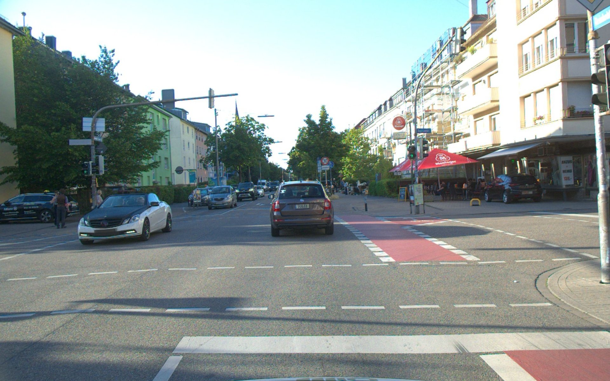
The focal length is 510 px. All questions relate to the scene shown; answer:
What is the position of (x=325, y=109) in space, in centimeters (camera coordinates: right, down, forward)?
(134, -643, 4417)

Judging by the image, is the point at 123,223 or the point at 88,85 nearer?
the point at 123,223

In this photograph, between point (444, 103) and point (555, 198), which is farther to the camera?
point (444, 103)

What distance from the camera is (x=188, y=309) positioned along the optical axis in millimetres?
6166

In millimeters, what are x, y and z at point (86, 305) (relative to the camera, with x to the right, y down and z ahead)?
(-2809, 1410, 6445)

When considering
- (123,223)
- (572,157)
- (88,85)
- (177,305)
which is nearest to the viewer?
(177,305)

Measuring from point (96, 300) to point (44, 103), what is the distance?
27542mm

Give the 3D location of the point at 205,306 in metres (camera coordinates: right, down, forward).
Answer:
(-1.30, 1.40, 6.33)

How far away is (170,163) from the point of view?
77.3 meters

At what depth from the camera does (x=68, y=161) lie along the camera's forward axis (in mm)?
30367

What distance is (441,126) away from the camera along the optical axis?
45.4 meters

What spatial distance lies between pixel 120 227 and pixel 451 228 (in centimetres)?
930

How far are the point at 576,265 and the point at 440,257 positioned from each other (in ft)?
7.43

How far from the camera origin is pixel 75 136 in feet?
94.7

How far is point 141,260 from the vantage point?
10.4 m

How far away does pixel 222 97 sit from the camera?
24432 mm

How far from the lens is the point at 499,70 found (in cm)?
3116

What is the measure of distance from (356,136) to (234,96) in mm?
52525

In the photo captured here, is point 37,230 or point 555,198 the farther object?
point 555,198

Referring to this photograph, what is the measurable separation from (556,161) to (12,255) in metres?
24.1

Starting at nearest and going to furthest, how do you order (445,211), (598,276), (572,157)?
(598,276)
(445,211)
(572,157)

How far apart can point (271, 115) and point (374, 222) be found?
3547 centimetres

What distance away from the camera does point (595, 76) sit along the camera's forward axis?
7052mm
